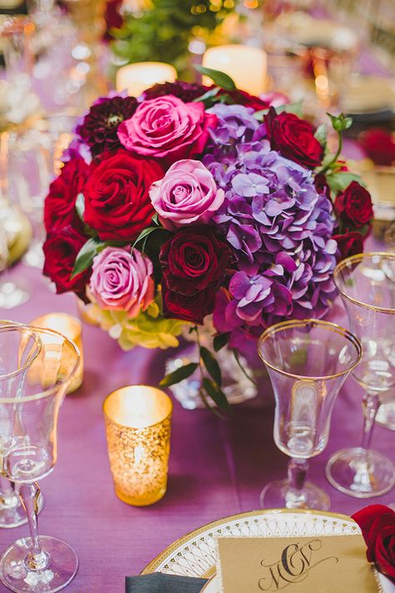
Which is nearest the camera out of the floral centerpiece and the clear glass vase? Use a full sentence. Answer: When the floral centerpiece and the clear glass vase are compared by distance to the camera, the closer is the floral centerpiece.
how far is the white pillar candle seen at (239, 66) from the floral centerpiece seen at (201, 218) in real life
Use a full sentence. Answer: The direct distance between the floral centerpiece seen at (201, 218) and the white pillar candle seen at (239, 66) works out to 0.540 metres.
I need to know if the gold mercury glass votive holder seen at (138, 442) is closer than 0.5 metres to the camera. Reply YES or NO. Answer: NO
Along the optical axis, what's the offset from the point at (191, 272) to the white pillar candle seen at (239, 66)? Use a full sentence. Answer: Compared with the point at (191, 272), the white pillar candle seen at (239, 66) is farther from the lens by 0.502 metres.
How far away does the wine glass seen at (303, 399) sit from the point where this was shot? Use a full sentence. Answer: The wine glass seen at (303, 399) has a depth from the camera of 0.836 metres.
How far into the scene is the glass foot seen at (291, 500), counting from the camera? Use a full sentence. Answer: Looking through the camera, the glass foot seen at (291, 500) is about 0.913 metres away.
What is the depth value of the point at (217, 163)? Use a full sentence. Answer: Relative to the camera, the point at (217, 163) sits at a depth of 0.890 metres.
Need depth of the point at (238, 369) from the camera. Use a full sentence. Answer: In camera coordinates, the point at (238, 369) has a depth of 1.069 metres.
